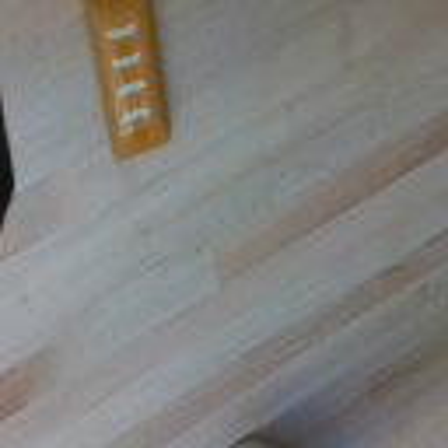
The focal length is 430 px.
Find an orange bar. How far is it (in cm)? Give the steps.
Position in the image: (124, 33)
Edge pixels: (103, 80), (158, 69)
Size in pixels = √((158 - 103)² + (80 - 69)²) = 56 px
Real size ≈ 4.4 cm
Depth = focal length · real size / size in pixels = 430 · 4.4 / 56 = 33.8 cm
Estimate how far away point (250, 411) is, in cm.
48.5
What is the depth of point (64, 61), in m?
0.35
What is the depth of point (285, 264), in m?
0.45
